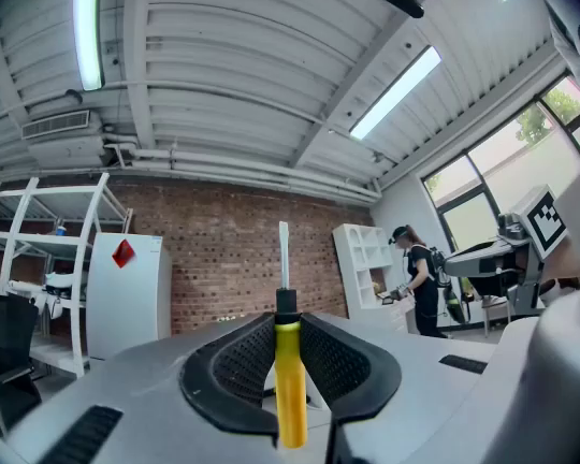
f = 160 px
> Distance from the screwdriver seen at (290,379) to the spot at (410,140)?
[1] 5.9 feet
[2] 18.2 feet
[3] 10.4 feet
3
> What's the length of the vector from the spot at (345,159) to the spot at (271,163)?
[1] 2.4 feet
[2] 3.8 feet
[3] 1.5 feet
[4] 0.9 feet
2
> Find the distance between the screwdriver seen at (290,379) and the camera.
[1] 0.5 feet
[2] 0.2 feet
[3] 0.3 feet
3
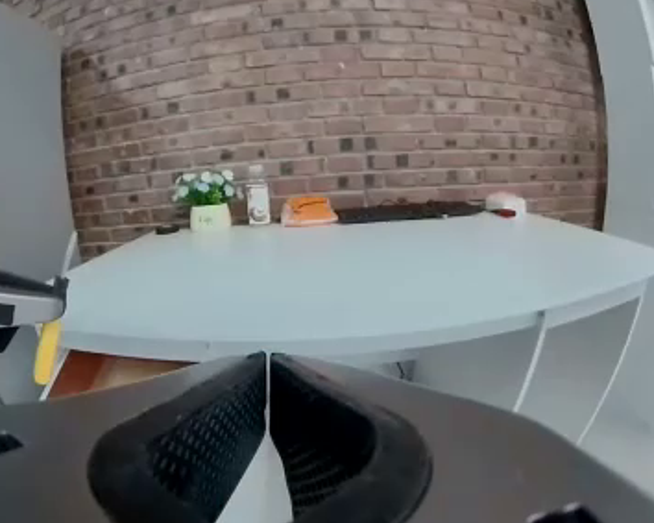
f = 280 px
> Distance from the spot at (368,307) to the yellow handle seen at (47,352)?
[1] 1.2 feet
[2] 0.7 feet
1
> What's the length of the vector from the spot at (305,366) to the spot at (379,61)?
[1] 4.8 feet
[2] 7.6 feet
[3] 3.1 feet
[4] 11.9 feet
3
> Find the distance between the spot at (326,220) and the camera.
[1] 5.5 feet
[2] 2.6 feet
2
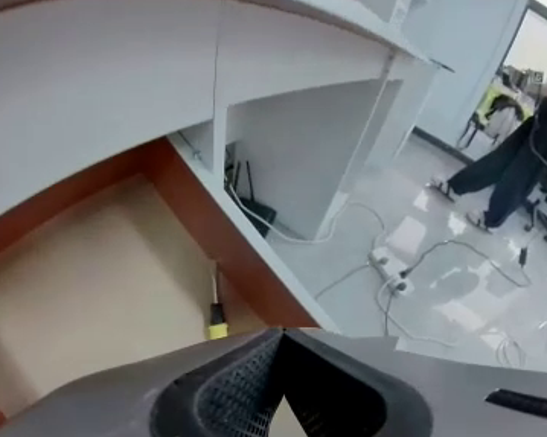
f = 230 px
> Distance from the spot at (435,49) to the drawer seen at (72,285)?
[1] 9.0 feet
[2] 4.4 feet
1
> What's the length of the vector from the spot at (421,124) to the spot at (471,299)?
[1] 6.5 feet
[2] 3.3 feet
1
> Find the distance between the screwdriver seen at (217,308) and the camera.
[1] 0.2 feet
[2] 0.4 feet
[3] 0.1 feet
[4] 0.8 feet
4
